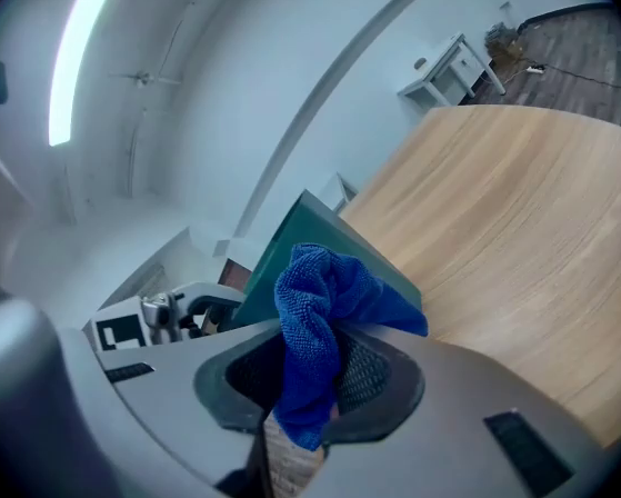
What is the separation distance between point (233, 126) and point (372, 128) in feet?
5.425

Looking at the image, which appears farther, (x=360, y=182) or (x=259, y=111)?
(x=360, y=182)

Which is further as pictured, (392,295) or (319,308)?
(392,295)

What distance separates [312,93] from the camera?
1418 millimetres

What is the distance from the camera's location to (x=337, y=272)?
0.321ft

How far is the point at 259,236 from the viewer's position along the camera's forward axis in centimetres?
261.7

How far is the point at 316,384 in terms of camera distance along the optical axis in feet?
0.252

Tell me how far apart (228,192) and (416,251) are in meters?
2.368

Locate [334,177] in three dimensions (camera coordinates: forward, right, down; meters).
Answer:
(1.858, 0.287, -0.839)

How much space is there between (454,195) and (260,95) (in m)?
2.122

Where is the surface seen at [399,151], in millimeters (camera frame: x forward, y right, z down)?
(671, 425, -457)

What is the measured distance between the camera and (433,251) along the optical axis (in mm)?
313

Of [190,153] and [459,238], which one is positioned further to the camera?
[190,153]

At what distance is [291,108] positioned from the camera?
1.491m

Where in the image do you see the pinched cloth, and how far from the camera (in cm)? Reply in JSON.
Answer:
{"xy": [318, 307], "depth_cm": 8.1}

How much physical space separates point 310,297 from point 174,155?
9.539ft

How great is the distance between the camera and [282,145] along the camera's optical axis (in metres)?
1.816

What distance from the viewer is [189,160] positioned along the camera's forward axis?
6.069 feet
